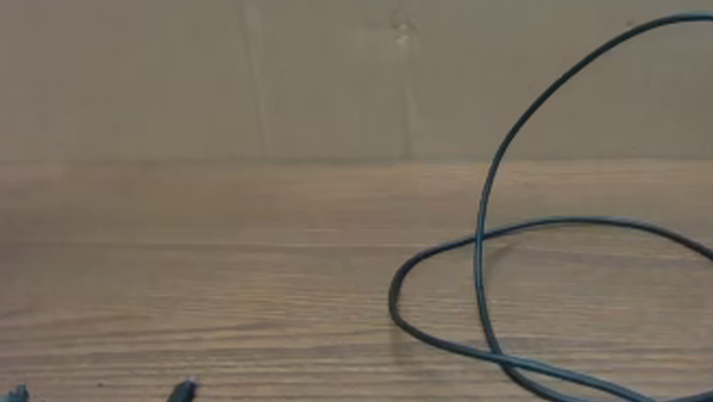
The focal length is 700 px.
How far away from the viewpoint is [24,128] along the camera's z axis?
2.566 feet

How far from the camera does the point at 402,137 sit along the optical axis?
2.140 ft

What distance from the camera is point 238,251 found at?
1.774 feet

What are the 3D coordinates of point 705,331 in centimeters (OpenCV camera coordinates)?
(19.4, 7.3, 37.5)

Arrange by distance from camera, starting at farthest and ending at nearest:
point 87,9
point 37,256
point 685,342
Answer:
point 87,9 → point 37,256 → point 685,342

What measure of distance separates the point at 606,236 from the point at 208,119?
408 millimetres

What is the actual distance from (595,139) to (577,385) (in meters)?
0.297

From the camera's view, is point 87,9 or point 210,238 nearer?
point 210,238

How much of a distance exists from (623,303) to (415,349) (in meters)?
0.128

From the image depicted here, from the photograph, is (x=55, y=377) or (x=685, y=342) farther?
(x=55, y=377)

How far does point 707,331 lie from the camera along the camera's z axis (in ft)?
1.230

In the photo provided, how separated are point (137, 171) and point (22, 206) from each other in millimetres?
107

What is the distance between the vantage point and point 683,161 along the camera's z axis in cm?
57.2

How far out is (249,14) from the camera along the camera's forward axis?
649 mm

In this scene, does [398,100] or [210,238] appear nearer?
[210,238]

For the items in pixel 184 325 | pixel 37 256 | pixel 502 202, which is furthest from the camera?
pixel 37 256

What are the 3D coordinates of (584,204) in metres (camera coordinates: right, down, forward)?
(0.176, 0.002, 0.527)

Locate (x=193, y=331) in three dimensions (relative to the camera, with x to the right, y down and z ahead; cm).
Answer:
(-10.1, 8.2, 45.4)

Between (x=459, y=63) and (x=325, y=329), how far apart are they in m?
0.285

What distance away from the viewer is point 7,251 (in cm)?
60.0

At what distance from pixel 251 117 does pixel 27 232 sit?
221 mm

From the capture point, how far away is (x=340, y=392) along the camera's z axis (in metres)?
0.381

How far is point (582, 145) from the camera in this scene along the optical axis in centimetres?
60.2
